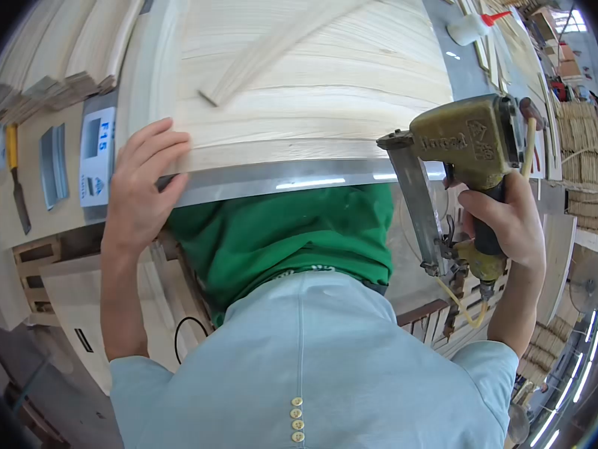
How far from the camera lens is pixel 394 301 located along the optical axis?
117.5 cm

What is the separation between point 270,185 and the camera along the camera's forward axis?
0.896 ft

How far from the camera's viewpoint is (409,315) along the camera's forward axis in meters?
1.147

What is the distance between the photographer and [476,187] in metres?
0.164

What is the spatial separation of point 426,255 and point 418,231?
1.61 inches

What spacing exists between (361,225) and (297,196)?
0.125 metres

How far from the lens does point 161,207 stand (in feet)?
0.650

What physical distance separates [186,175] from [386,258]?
0.361m

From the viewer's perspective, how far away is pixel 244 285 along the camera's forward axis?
341mm

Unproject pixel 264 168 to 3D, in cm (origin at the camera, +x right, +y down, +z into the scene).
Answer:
(-3.9, -6.3, 25.5)

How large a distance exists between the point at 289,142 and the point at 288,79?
3.26 inches

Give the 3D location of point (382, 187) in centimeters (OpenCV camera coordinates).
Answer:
(14.8, -6.7, 38.8)

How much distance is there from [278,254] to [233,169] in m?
0.154

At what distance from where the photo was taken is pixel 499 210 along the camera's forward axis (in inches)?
5.53

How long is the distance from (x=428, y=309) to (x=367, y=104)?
1.285 metres

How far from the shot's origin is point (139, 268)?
1.311ft

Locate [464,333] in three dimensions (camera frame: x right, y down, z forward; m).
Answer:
(1.072, 0.710, 1.080)

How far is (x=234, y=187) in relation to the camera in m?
0.256
